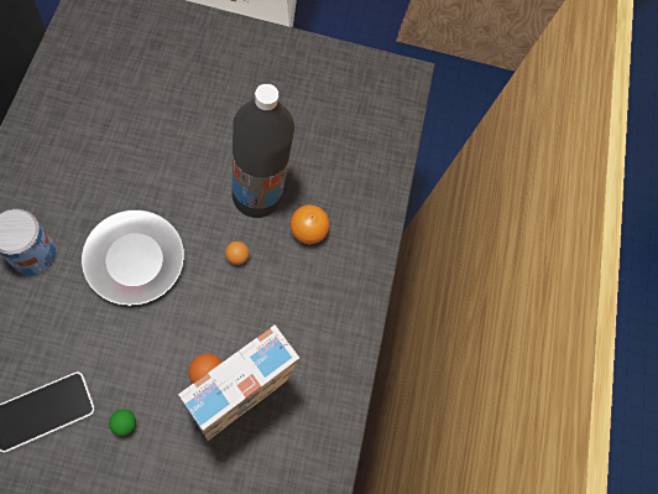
Estimate how far from the lens the plate seen at <132, 258> is. [m] Round it.

1.03 m

Now find how far the point at <103, 237> is from the ball seen at <236, 253>. [m] Round it.

0.23 m

So how far away from us is the ball seen at <236, 253> in this picture? [m] Round it.

1.03 m

If I'm looking through this camera, how far away is the point at <40, 244>? [m] Round it.

0.93 m

please estimate depth for the point at <158, 223>
[m] Round it.

1.05 m

